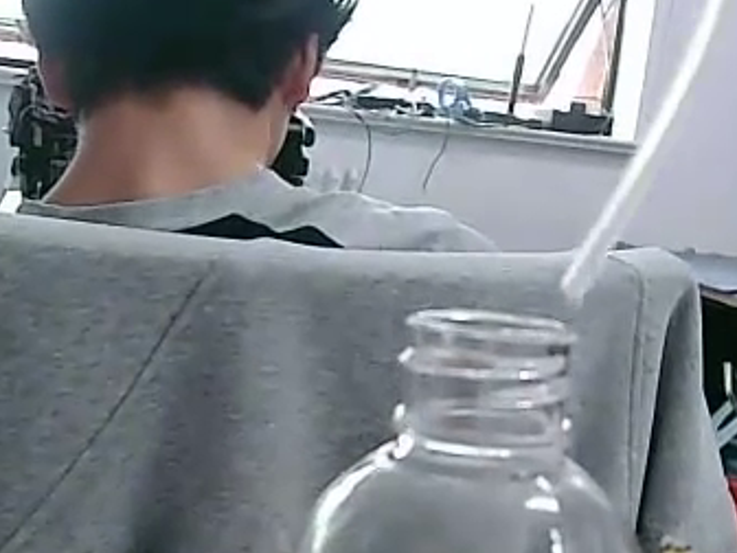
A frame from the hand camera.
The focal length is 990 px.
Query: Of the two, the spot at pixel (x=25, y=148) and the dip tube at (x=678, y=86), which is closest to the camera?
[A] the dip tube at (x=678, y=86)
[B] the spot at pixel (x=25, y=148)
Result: [B]
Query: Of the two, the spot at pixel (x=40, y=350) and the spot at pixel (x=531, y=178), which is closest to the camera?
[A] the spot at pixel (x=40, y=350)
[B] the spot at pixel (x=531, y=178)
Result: [A]
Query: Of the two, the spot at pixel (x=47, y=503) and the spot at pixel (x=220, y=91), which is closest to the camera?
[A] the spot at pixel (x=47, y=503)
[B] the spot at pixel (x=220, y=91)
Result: [A]
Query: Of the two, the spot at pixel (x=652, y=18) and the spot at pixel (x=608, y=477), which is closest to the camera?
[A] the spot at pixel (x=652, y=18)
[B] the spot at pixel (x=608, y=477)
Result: [B]
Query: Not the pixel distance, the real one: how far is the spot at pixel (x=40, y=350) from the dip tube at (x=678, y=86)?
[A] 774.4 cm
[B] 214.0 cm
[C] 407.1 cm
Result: [B]
